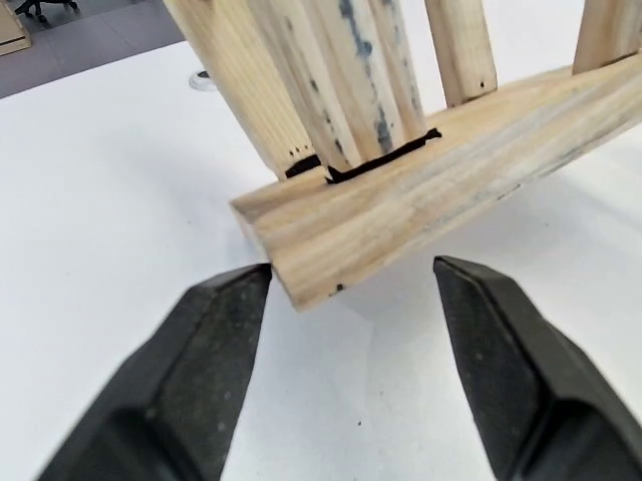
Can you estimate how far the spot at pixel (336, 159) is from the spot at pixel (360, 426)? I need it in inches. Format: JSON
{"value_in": 4.6}
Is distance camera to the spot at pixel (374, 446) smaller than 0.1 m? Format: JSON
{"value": false}
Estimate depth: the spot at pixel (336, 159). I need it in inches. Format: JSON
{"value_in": 3.9}
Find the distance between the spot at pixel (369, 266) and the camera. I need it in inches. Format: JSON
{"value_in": 3.6}
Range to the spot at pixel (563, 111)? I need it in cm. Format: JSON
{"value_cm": 10.2}
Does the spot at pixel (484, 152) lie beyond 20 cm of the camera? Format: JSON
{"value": false}
